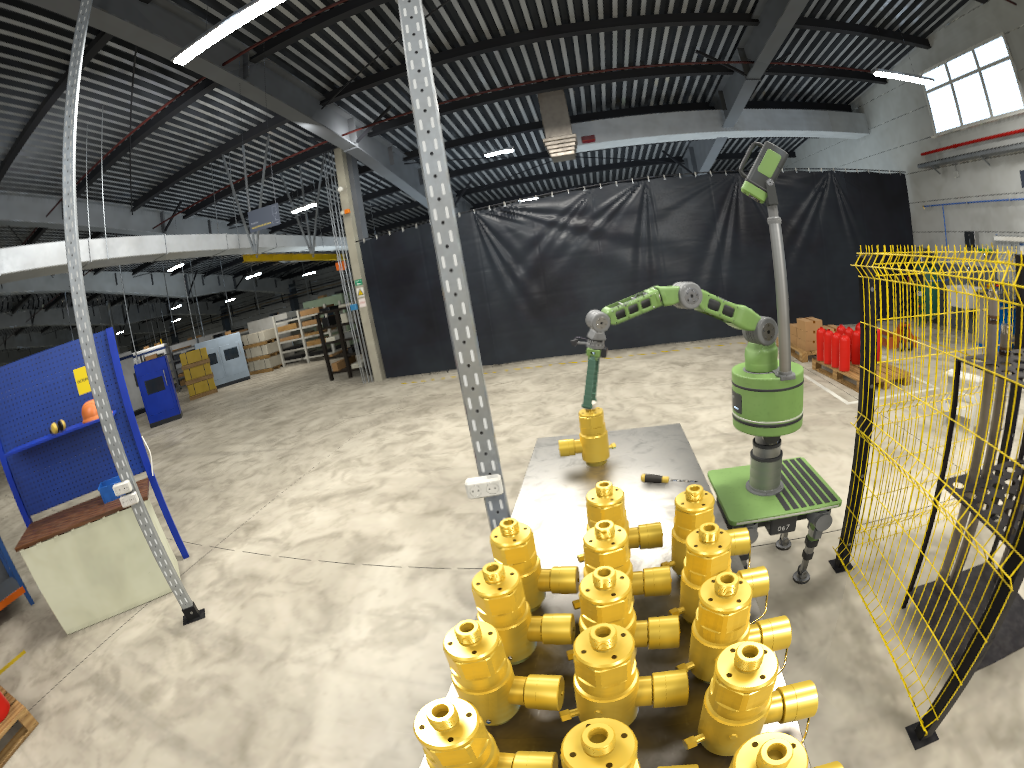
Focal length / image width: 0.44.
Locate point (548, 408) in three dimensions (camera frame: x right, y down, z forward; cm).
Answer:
(44.3, 29.8, 546.8)

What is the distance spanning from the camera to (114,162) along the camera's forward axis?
5.13 metres

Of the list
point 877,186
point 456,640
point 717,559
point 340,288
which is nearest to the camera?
point 456,640

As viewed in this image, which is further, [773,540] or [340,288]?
[340,288]

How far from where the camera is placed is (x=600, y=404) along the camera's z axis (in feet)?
17.31

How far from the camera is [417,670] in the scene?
1.81m

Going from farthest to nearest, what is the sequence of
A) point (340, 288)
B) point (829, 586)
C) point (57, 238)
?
point (340, 288) > point (57, 238) > point (829, 586)

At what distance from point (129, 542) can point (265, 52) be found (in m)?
5.87

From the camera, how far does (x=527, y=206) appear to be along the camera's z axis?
7.62 meters

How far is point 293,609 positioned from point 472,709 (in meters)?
2.37

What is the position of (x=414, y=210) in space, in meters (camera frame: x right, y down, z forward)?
(-3.339, -5.941, 14.446)

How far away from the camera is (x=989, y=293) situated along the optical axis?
0.96 m

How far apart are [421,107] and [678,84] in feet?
28.45

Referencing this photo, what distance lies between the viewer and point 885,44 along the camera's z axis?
437.7 centimetres

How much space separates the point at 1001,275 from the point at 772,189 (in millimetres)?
7266

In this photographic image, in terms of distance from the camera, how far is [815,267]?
689.5 cm

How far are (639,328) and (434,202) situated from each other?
705.3 centimetres

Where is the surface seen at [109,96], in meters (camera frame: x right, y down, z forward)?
(-5.792, -4.137, 3.663)

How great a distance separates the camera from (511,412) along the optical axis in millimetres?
5560

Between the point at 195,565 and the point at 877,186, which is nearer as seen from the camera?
the point at 195,565

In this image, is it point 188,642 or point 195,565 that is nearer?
point 188,642

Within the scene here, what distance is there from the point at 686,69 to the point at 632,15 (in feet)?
6.39

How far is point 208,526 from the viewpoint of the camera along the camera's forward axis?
3484 millimetres
